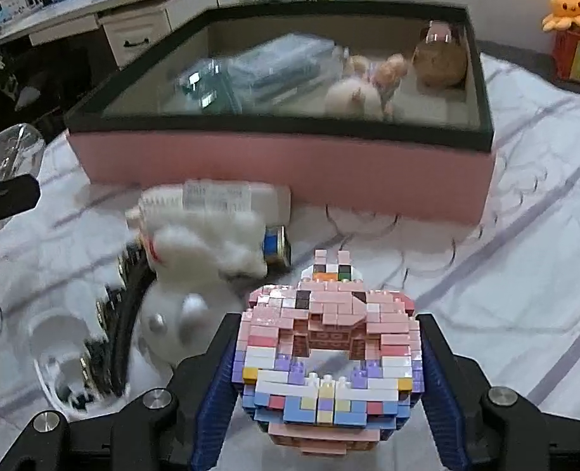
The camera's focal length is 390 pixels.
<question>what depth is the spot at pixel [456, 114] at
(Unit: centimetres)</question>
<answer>Estimated at 26.3 centimetres.</answer>
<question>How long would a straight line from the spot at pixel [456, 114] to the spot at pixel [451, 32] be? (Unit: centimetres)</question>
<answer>My estimate is 8.7 centimetres.</answer>
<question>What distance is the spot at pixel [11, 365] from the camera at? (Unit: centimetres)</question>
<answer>17.3 centimetres, roughly.</answer>
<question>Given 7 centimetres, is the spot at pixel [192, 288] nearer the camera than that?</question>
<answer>No.</answer>
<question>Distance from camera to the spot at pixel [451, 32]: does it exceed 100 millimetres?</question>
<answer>Yes.</answer>
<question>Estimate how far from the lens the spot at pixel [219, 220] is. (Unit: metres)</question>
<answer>Somewhere near 0.145 metres.</answer>
